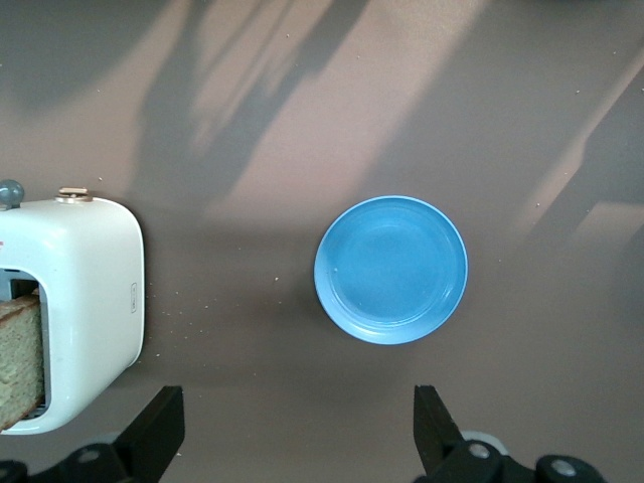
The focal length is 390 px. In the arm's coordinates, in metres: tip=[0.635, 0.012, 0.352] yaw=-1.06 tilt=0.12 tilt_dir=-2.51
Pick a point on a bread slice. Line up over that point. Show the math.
Bread slice: at (17, 357)
Where the gripper would land: (313, 236)
Offset right in the picture ≈ -0.265 m
Offset up in the picture ≈ -0.070 m
Picture right, in the arm's axes = (cos(yaw), sin(yaw)) = (cos(-1.06), sin(-1.06)) = (0.489, -0.872)
Picture up, in the arm's axes = (-sin(yaw), cos(yaw)) = (0.872, 0.489)
Move = offset right × picture right + offset up × picture up = -0.265 × (0.489, -0.872) + (-0.070) × (0.872, 0.489) = (-0.191, 0.197) m
New position = tip + move = (0.635, 0.012) + (-0.191, 0.197) = (0.444, 0.209) m
Length of the move = √((-0.191)² + 0.197²) = 0.274 m
Lined up to begin with (within 0.02 m)? 0.274 ≥ 0.02, so no
